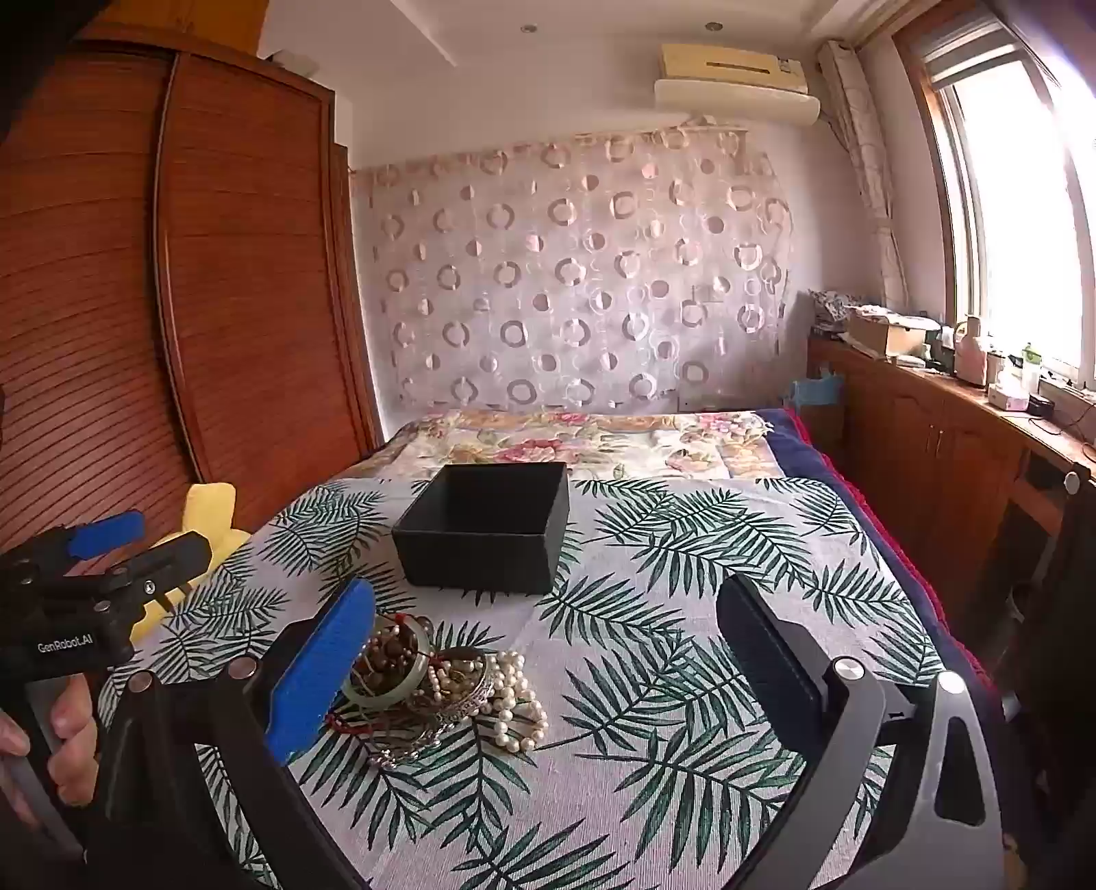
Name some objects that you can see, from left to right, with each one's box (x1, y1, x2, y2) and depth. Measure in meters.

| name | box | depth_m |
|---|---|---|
| floral blanket | [342, 409, 784, 481] | 1.226 |
| silver chain | [364, 652, 493, 769] | 0.201 |
| circle patterned curtain | [366, 127, 792, 413] | 1.925 |
| black box | [392, 463, 569, 594] | 0.418 |
| pearl necklace | [479, 650, 549, 753] | 0.216 |
| cardboard box | [847, 313, 926, 357] | 1.223 |

